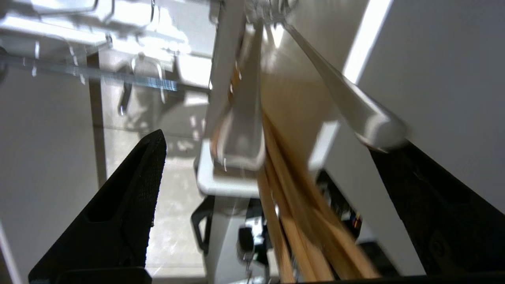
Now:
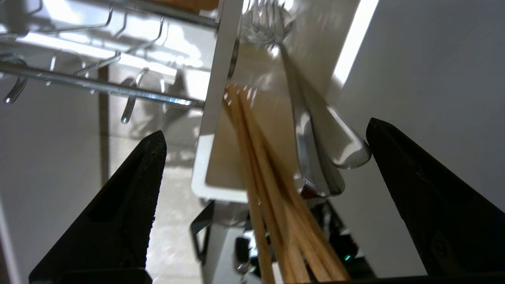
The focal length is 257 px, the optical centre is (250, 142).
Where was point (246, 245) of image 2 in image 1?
[250, 234]
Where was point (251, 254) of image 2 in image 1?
[255, 241]
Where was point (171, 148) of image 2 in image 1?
[168, 139]
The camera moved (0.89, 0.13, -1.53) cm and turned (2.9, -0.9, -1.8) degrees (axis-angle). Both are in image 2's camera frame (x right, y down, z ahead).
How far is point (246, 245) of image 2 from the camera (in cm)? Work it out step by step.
Same point in image 1: (250, 234)
Lens distortion: small
With the camera's turn undone = (250, 234) rotated by (-2.9, 0.9, 1.8) degrees = (251, 249)
Parallax in x = 251 - 246 = 5 px, too small to triangulate
Depth by eye ≈ 45.4 cm
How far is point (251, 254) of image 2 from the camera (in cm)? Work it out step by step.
Same point in image 1: (255, 241)
Lens distortion: small
With the camera's turn undone = (255, 241) rotated by (-2.9, 0.9, 1.8) degrees = (256, 256)
Parallax in x = 256 - 251 = 5 px, too small to triangulate
Depth by eye ≈ 44.4 cm
